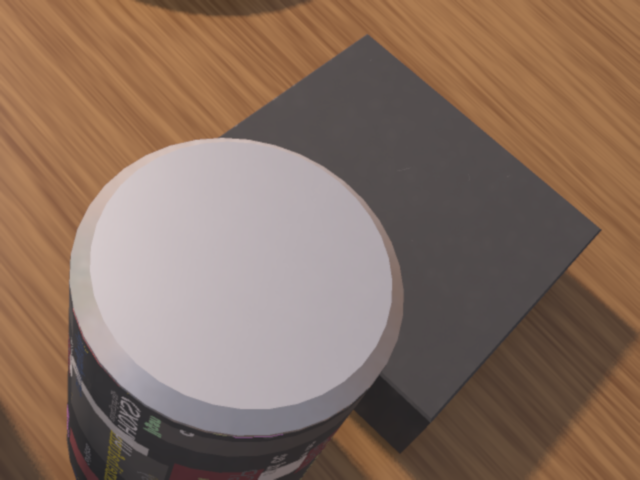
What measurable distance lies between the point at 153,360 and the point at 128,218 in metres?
0.033

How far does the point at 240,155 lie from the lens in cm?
21.1

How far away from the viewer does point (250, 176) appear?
208 millimetres

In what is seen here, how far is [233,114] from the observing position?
1.174ft

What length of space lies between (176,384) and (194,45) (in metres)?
0.223

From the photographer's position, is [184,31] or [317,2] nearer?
[184,31]

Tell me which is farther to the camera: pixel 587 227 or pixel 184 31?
pixel 184 31

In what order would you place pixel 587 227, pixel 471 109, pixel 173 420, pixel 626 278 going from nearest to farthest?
pixel 173 420 < pixel 587 227 < pixel 626 278 < pixel 471 109

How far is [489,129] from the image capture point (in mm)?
387

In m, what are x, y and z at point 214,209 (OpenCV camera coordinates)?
(-0.023, -0.007, 0.201)

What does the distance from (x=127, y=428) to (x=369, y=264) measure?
2.51 inches

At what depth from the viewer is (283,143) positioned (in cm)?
31.6

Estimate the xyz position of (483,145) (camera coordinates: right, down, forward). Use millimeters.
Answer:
(61, -35, 338)

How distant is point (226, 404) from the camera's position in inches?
7.03

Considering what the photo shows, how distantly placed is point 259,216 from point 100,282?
0.039 metres

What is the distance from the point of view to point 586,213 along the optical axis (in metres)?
0.375

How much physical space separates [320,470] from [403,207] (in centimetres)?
9.3

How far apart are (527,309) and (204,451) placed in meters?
0.150

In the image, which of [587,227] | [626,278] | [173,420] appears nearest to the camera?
[173,420]

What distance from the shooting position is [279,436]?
0.604 feet

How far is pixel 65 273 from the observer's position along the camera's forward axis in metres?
0.305

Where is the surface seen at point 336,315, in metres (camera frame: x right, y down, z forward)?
(0.004, 0.016, 0.195)

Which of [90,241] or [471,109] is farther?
[471,109]
